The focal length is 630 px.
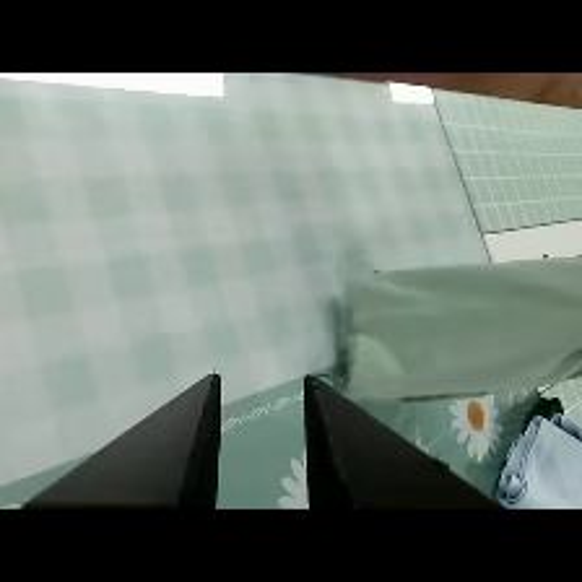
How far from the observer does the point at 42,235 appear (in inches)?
20.40

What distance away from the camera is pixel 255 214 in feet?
2.234

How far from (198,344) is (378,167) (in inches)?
16.09

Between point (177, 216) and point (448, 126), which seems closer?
point (177, 216)

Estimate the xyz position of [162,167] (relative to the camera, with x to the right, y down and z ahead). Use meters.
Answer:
(-0.108, -0.132, 0.618)

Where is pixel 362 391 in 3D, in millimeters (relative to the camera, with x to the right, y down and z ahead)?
(101, 100, 691)

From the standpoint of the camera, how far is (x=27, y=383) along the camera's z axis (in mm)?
475

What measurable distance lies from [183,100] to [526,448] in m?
0.615

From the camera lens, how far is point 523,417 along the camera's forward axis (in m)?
0.903

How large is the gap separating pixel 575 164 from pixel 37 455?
123.2cm

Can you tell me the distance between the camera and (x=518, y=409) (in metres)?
0.898

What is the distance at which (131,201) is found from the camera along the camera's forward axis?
1.914ft

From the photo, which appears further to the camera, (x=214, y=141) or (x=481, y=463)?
(x=481, y=463)

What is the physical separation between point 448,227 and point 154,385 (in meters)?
0.555

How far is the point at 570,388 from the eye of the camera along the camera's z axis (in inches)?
39.71

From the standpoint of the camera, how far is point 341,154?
80.9cm

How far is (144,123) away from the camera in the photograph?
62.1 centimetres

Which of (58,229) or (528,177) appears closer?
(58,229)

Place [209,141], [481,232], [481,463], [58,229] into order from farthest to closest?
[481,232]
[481,463]
[209,141]
[58,229]

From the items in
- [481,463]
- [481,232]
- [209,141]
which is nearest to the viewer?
[209,141]

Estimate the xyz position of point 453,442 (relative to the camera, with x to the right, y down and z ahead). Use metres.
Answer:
(0.229, 0.179, 0.784)

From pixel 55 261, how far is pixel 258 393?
228 mm

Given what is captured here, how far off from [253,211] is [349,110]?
268 mm
